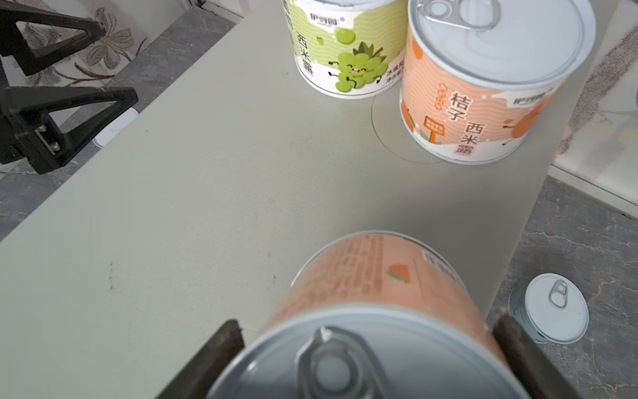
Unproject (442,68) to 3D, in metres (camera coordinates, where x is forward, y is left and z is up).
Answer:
(0.117, -0.048, 0.047)

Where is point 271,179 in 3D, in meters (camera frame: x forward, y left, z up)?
(0.178, 0.024, 0.011)

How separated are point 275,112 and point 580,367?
1.643 ft

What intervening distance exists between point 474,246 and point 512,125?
2.17 inches

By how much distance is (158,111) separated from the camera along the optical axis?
7.99 inches

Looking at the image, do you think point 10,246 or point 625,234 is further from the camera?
point 625,234

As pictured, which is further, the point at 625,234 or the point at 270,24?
the point at 625,234

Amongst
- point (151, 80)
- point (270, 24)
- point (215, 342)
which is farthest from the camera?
point (151, 80)

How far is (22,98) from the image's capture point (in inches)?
10.13

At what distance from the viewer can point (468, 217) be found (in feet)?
0.507

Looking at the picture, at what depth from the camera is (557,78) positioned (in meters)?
0.106

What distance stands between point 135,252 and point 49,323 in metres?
0.041

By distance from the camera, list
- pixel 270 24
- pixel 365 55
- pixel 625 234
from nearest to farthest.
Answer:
pixel 365 55 → pixel 270 24 → pixel 625 234

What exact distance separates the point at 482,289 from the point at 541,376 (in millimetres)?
78

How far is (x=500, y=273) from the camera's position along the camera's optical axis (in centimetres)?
14.5

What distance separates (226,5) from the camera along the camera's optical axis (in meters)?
0.741

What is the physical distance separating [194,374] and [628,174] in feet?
2.083

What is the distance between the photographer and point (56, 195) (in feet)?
0.634

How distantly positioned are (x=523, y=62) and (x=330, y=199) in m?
0.104

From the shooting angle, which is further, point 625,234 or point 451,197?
point 625,234

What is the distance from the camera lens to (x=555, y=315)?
0.388 meters

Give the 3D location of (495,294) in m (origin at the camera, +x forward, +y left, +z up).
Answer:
(0.143, -0.079, -0.039)

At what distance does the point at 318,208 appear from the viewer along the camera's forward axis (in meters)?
0.169
